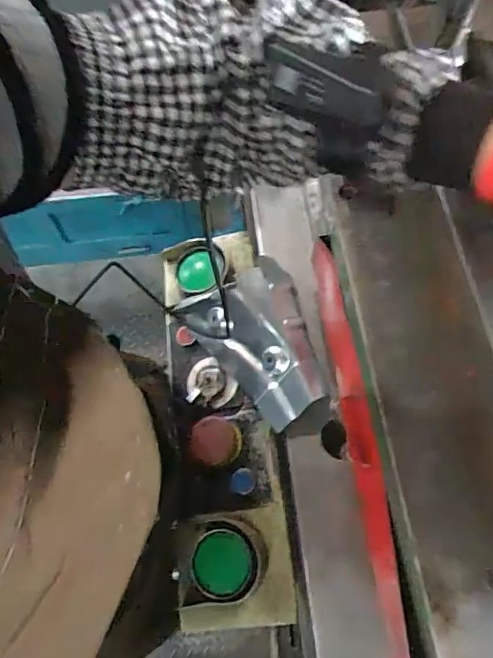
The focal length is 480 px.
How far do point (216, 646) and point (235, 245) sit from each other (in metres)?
1.003

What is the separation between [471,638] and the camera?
14.62 inches

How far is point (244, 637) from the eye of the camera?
114.5 cm

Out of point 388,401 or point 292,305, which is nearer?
point 388,401

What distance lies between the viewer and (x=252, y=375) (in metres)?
0.595

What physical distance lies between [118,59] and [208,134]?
0.262 feet

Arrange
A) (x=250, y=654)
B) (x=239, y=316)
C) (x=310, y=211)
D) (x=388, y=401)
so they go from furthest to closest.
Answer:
(x=250, y=654), (x=310, y=211), (x=239, y=316), (x=388, y=401)

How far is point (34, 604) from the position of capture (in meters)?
0.254

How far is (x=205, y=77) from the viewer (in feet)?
0.914

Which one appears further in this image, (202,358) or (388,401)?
(202,358)

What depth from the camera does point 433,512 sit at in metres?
0.416

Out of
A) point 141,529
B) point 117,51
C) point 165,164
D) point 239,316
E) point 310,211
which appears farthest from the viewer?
point 310,211

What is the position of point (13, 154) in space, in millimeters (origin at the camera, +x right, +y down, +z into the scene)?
(-106, -79, 217)

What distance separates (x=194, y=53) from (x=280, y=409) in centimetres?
40.2

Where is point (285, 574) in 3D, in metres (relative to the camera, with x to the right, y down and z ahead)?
(0.043, 0.277, 0.539)

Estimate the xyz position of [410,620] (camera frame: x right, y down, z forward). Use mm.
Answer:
(142, 253, 413)

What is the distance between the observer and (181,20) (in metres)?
0.282

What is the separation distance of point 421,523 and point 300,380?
20.4cm

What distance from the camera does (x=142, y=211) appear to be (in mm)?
1033

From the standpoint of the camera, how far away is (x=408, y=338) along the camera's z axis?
474 mm

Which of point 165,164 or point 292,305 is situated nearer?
point 165,164

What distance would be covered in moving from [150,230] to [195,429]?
62.7 centimetres

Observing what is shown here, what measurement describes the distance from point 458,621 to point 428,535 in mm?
64
